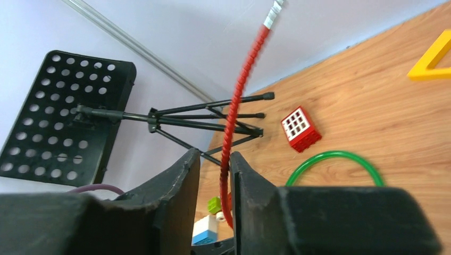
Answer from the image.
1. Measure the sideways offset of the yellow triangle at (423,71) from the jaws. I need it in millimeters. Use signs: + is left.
-337
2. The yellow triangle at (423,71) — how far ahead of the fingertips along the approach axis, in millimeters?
229
